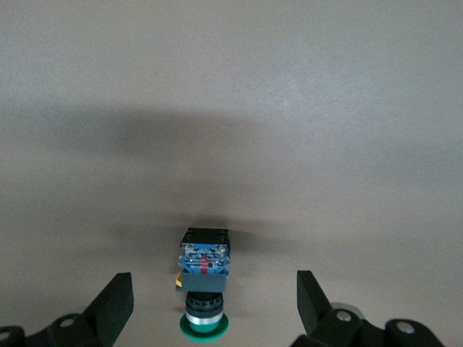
[request] Which direction along the image's vertical axis must the gripper shift to point at the button near (204, 285)?
[reply] Down
[request] how far forward along the gripper's pointing direction is the button near (204, 285) relative to the finger tips
[reply] 3.2cm
[request] How far should you strafe to line up with the button near (204, 285)?
[reply] Left by 0.9cm
